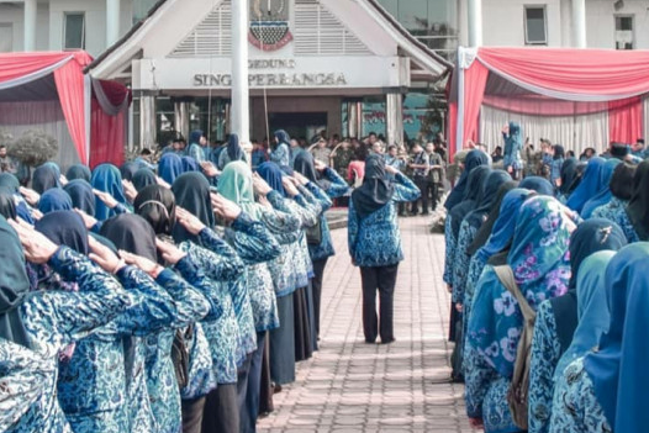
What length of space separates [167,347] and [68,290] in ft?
2.22

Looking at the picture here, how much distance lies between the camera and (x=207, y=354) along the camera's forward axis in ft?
14.1

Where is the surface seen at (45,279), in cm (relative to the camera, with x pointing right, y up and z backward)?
(-98, -22, -343)

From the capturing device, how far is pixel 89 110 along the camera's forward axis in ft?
60.6

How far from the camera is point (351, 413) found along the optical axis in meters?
6.74

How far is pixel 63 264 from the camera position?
3266 millimetres

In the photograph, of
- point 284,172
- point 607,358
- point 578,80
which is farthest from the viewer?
point 578,80

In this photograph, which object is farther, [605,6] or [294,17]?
[605,6]

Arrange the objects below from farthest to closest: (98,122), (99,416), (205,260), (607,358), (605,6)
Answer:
(605,6), (98,122), (205,260), (99,416), (607,358)

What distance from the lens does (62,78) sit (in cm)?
1773

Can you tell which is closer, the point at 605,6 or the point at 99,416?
the point at 99,416

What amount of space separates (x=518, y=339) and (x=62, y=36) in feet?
90.5

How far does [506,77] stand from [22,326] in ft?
48.6

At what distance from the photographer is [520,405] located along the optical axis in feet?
12.0

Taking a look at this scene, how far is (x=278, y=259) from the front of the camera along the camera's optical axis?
22.2ft

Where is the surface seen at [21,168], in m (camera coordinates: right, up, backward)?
(-5.41, 0.86, -17.36)

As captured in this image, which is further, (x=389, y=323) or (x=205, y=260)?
(x=389, y=323)

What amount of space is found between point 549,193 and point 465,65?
1119 centimetres

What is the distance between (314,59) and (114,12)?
9.92 m

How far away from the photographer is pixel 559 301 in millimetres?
3345

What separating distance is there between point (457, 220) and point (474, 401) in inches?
131

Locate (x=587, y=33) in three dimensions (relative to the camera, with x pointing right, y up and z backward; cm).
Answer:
(815, 566, -3033)

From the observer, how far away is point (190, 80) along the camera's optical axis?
63.0ft
